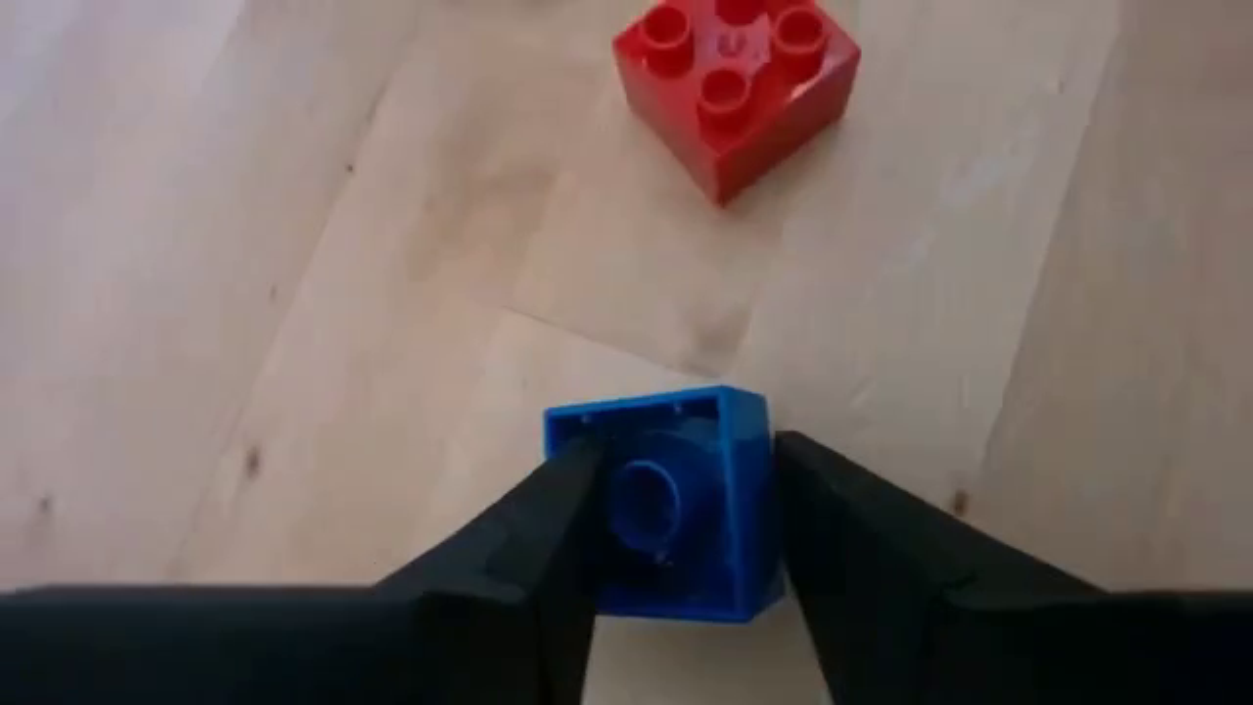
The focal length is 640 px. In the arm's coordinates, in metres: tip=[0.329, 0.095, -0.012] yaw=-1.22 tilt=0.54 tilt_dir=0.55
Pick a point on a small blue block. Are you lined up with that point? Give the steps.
Small blue block: pixel (664, 498)
Going straight down, the gripper lands at: (690, 470)
Gap right in the picture ≈ -0.004 m
Gap up in the picture ≈ -0.004 m
Picture right, in the arm's axes = (cos(yaw), sin(yaw)) = (cos(-1.22), sin(-1.22)) = (0.344, -0.939)
Picture up, in the arm's axes = (-sin(yaw), cos(yaw)) = (0.939, 0.344)
Move = gap right × picture right + gap up × picture up = -0.004 × (0.344, -0.939) + (-0.004) × (0.939, 0.344) = (-0.005, 0.002) m
Goal = tip + move = (0.329, 0.095) + (-0.005, 0.002) = (0.324, 0.097) m
Distance to move = √((-0.005)² + 0.002²) = 0.005 m
Lined up (within 0.02 m)? 0.005 < 0.02, so yes
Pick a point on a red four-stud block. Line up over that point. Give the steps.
Red four-stud block: pixel (735, 81)
Going straight down, the gripper lands at: (690, 470)
Gap right in the picture ≈ 0.008 m
Gap up in the picture ≈ 0.056 m
Picture right, in the arm's axes = (cos(yaw), sin(yaw)) = (cos(-1.22), sin(-1.22)) = (0.344, -0.939)
Picture up, in the arm's axes = (-sin(yaw), cos(yaw)) = (0.939, 0.344)
Move = gap right × picture right + gap up × picture up = 0.008 × (0.344, -0.939) + 0.056 × (0.939, 0.344) = (0.055, 0.012) m
Goal = tip + move = (0.329, 0.095) + (0.055, 0.012) = (0.384, 0.107) m
Distance to move = √(0.055² + 0.012²) = 0.056 m
Already lined up (within 0.02 m)? 0.056 ≥ 0.02, so no
